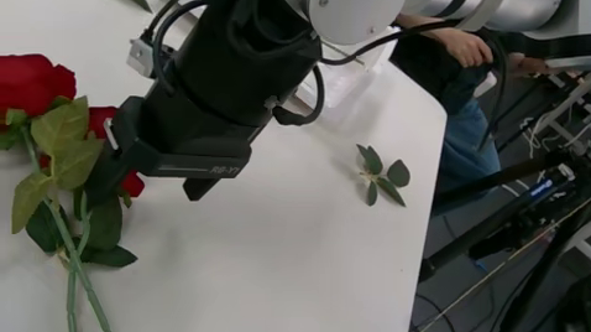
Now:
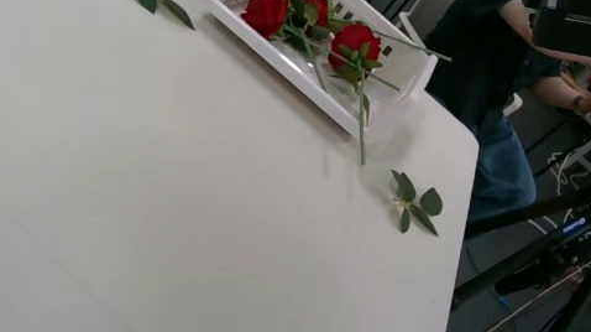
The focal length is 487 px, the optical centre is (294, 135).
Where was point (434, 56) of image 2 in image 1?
[397, 28]
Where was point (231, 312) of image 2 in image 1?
[196, 295]
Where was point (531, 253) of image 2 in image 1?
[501, 217]
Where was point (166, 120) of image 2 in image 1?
hidden
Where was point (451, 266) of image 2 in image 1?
[419, 236]
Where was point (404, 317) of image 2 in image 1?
[372, 288]
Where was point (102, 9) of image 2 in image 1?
out of view
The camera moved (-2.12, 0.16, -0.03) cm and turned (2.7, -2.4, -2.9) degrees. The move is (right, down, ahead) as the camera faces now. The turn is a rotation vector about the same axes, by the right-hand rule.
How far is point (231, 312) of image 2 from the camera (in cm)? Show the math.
Match in image 1: (196, 295)
Lens distortion: small
Corrected for the turn = (196, 295) rotated by (-2.7, 2.4, 2.9) degrees = (207, 315)
Shift in x = 207 − 231 = -24 px
Pixels from centre = 207 − 294 = -87 px
Depth = (focal length × move right − pixels from centre × move ahead) ÷ shift = (487 × (-2.12) − (-87) × (-0.03)) ÷ (-24) = (-1032.44 − 2.61) ÷ (-24) = -1035.05 ÷ (-24) = 43.1 cm
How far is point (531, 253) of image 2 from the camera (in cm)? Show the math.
Match in image 1: (501, 217)
Lens distortion: small
Corrected for the turn = (501, 217) rotated by (-2.7, 2.4, 2.9) degrees = (523, 254)
Shift in x = 523 − 531 = -8 px, too small to triangulate
Depth by eye ≈ 120.4 cm
